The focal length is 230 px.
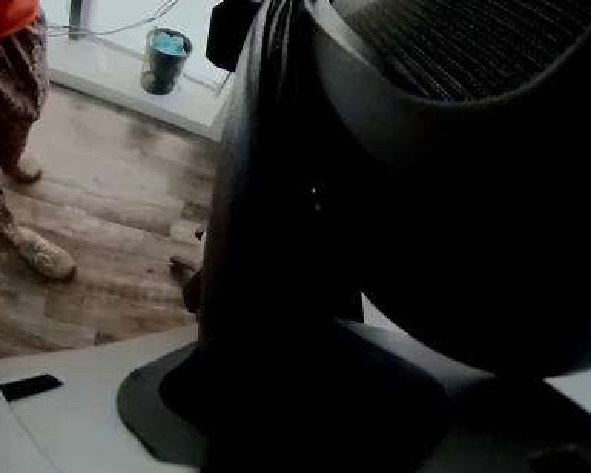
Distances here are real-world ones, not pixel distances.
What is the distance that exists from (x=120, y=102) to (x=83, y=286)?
2.918 feet

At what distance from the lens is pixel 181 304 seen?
2.798ft

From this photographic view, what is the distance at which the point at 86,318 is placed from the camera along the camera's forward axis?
0.627m

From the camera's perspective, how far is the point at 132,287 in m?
0.758

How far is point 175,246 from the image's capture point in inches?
35.75

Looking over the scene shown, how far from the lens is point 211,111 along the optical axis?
112.5cm

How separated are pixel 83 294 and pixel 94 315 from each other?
0.083 meters

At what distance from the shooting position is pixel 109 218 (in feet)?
2.510

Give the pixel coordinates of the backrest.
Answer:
(518, 108)

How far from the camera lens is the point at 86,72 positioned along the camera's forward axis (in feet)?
2.346

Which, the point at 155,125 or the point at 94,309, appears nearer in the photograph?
the point at 94,309

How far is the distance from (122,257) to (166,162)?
49.4cm

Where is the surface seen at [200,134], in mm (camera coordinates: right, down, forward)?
(-535, -556, 1148)

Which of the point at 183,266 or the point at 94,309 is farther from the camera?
the point at 183,266

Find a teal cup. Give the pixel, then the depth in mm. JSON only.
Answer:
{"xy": [161, 59], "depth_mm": 777}

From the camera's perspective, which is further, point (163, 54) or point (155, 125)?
point (155, 125)

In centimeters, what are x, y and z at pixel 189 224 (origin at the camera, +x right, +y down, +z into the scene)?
(-46.7, -4.1, 97.2)

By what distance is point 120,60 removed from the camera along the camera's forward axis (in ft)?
2.741

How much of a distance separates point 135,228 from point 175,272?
24.2cm
